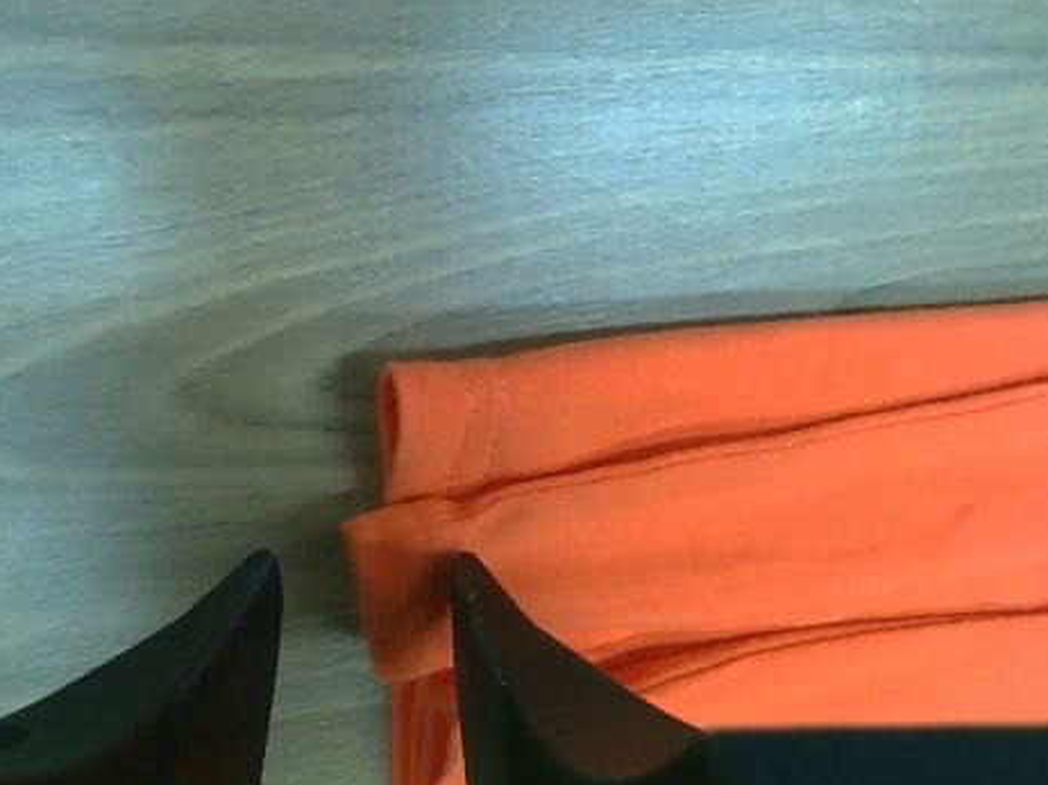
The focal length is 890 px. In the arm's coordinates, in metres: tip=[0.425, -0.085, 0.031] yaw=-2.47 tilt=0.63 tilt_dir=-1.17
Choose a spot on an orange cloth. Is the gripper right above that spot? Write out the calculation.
Orange cloth: at (838, 518)
Where the gripper would land: (360, 571)
Gap right in the picture ~ 0.090 m
Gap up in the picture ~ 0.002 m
Picture right, in the arm's axes = (cos(yaw), sin(yaw)) = (cos(-2.47), sin(-2.47)) = (-0.783, -0.622)
Picture up, in the arm's axes = (-sin(yaw), cos(yaw)) = (0.622, -0.783)
Move = gap right * picture right + gap up * picture up = 0.090 * (-0.783, -0.622) + 0.002 * (0.622, -0.783) = (-0.069, -0.058) m
Target = tip + move = (0.425, -0.085) + (-0.069, -0.058) = (0.356, -0.143) m
Length of the move = sqrt((-0.069)**2 + (-0.058)**2) = 0.090 m
Lined up (within 0.02 m)? 0.090 >= 0.02, so no
